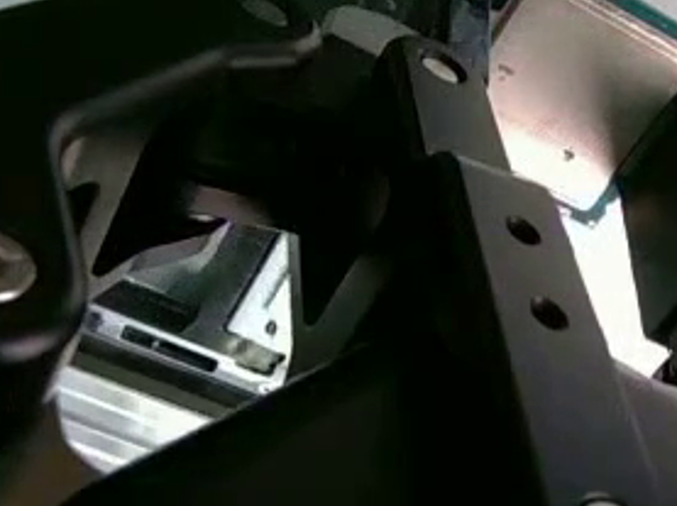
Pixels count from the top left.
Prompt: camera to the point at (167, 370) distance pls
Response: Approximately 11.1 inches.

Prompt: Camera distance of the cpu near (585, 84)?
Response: Approximately 5.8 inches.

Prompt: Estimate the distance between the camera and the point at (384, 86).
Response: Approximately 4.4 inches.

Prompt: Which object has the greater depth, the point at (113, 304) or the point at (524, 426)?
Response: The point at (113, 304).

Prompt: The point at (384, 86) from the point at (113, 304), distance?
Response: Approximately 7.0 inches.

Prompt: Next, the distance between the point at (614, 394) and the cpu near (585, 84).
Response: Approximately 3.2 inches.

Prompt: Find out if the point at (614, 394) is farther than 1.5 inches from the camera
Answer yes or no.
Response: Yes.

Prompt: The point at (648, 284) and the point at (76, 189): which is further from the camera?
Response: The point at (648, 284).

